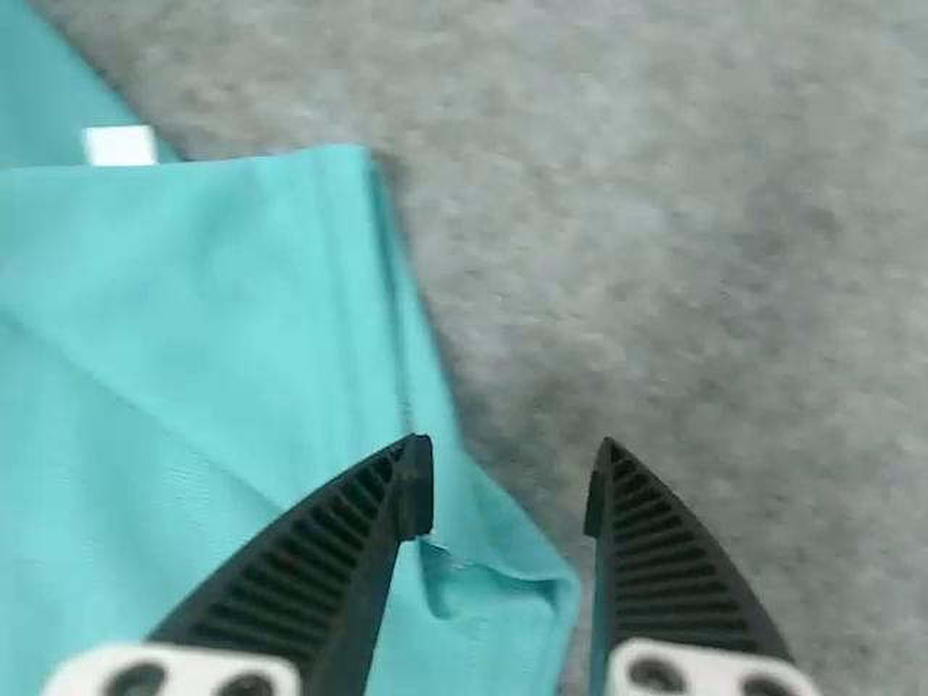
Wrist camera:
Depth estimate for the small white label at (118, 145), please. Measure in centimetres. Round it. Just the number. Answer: 17
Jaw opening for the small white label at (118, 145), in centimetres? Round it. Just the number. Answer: 1
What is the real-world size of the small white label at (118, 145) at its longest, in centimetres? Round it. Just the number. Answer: 2
